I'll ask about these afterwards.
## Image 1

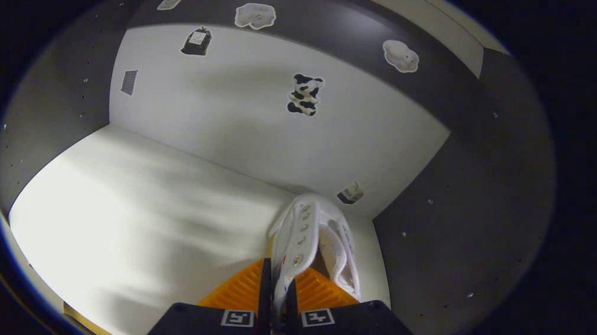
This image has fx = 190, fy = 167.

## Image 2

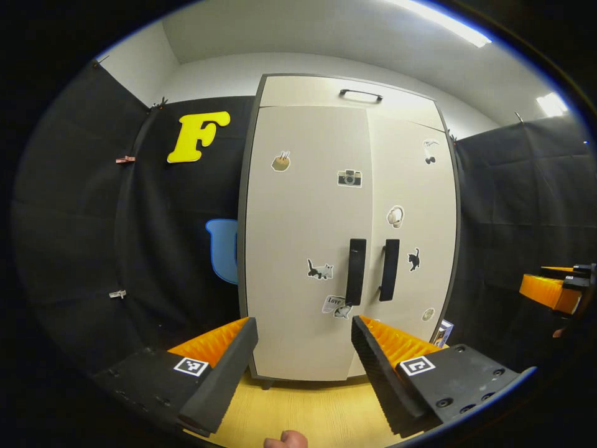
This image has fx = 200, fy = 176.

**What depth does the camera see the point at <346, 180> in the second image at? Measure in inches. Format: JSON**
{"result_in": 15.8}

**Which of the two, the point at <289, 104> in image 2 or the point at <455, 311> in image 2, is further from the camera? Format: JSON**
{"result": "point at <455, 311> in image 2"}

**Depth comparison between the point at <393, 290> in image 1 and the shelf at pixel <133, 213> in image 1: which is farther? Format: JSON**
{"result": "point at <393, 290> in image 1"}

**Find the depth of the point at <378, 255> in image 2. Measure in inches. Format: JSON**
{"result_in": 15.7}

